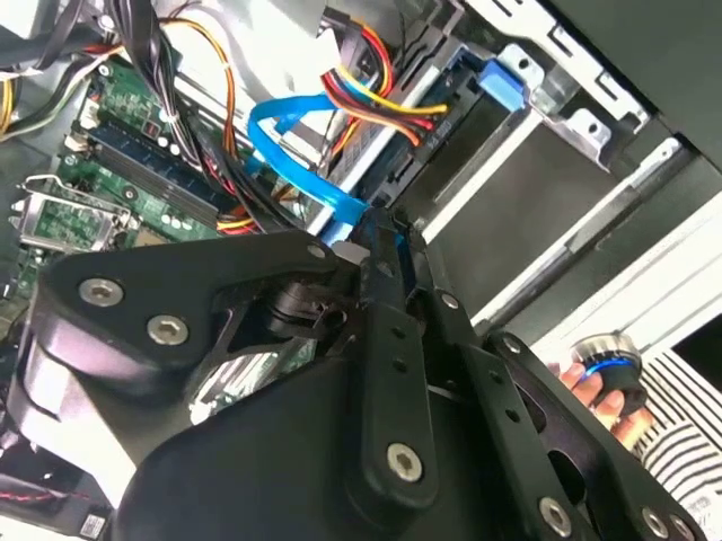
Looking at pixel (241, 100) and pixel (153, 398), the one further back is pixel (241, 100).
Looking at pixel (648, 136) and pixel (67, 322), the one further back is pixel (648, 136).
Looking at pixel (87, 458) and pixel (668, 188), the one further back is pixel (668, 188).
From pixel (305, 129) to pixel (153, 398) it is 27.3 cm.
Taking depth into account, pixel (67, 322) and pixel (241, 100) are 27.7 cm apart.
